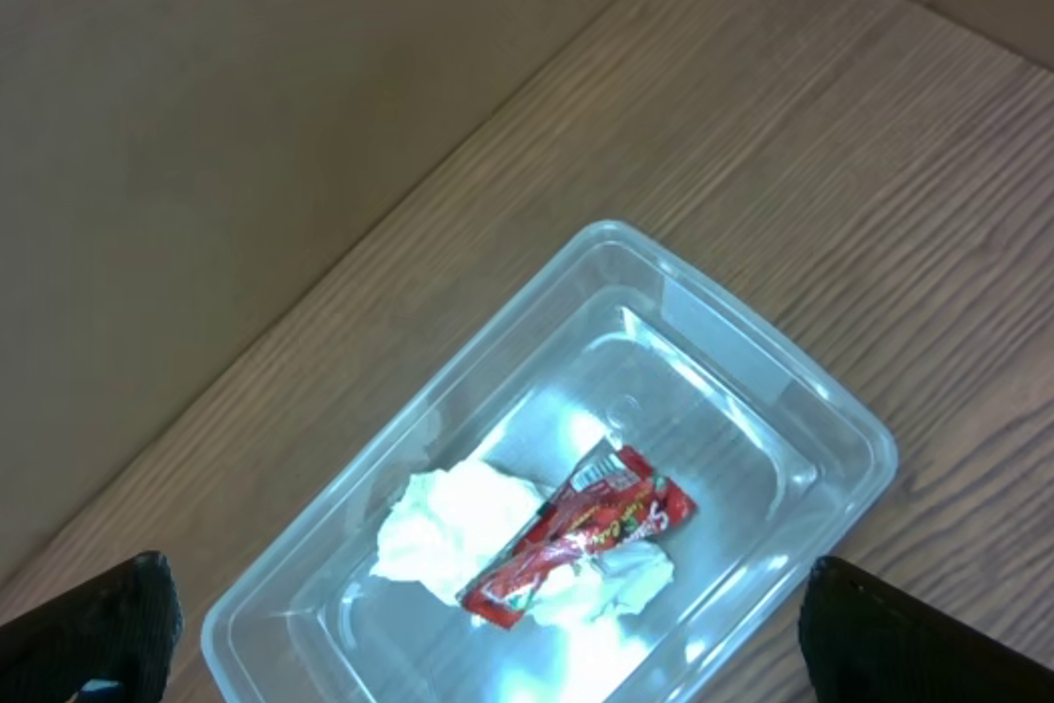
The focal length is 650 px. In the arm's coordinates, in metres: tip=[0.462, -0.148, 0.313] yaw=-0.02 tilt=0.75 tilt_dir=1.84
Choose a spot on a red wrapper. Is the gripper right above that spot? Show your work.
Red wrapper: pixel (619, 503)
Where the gripper would land: (620, 554)
Offset right in the image ≈ 0.001 m
Offset up in the image ≈ 0.028 m
Image right, in the arm's axes = (cos(yaw), sin(yaw)) = (cos(-0.02), sin(-0.02)) = (1.000, -0.020)
Image up, in the arm's axes = (-sin(yaw), cos(yaw)) = (0.020, 1.000)
Move = offset right × image right + offset up × image up = 0.001 × (1.000, -0.020) + 0.028 × (0.020, 1.000) = (0.002, 0.028) m
Target = tip + move = (0.462, -0.148) + (0.002, 0.028) = (0.464, -0.120) m
Distance to move = √(0.002² + 0.028²) = 0.028 m
Lined up (within 0.02 m)? 0.028 ≥ 0.02, so no
